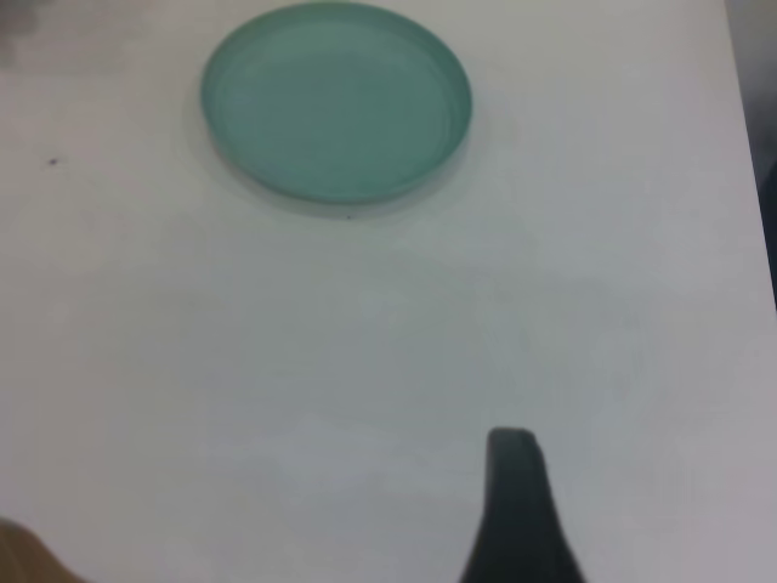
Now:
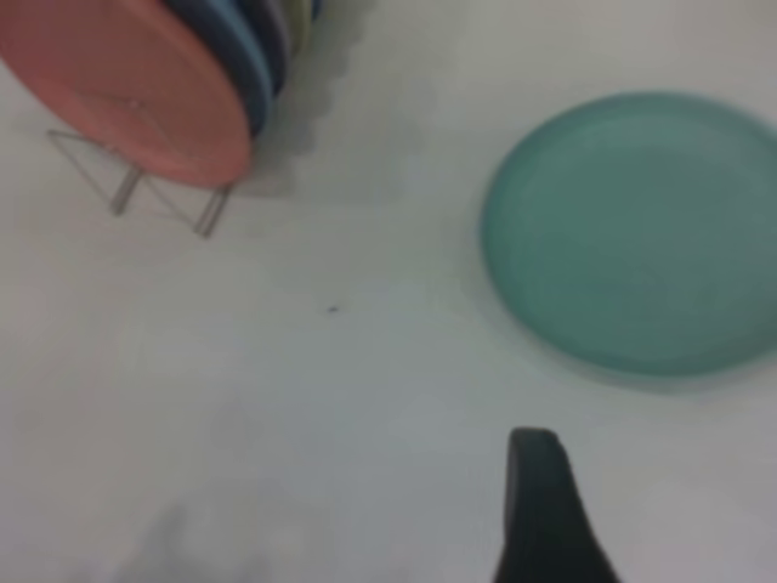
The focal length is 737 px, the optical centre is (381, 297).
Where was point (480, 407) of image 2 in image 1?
[211, 236]
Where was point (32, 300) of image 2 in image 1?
out of view
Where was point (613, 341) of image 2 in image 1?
[322, 185]
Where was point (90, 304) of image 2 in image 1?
out of view
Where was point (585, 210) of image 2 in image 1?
[300, 94]
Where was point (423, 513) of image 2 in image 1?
[158, 316]
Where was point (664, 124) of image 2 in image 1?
[360, 37]
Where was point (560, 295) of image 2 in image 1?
[280, 153]
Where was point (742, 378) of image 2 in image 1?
[415, 211]
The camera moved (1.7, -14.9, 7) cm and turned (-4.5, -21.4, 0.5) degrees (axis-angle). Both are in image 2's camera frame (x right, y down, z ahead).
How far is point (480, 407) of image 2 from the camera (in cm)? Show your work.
In image 1: (211, 236)
Lens distortion: small
Corrected for the turn = (211, 236) rotated by (4.5, 21.4, -0.5) degrees = (489, 178)
Shift in y = 178 - 407 = -229 px
Pixels from centre = 178 - 297 = -119 px
Depth = (focal length * move down - pixels from centre * move ahead) / shift = (737 * (-14.9) - (-119) * 7) / (-229) = (-10981.3 - (-833)) / (-229) = -10148.3 / (-229) = 44.3 cm
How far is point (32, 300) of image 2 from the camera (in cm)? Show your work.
In image 1: out of view, so can't triangulate
Depth by eye ≈ 56.9 cm
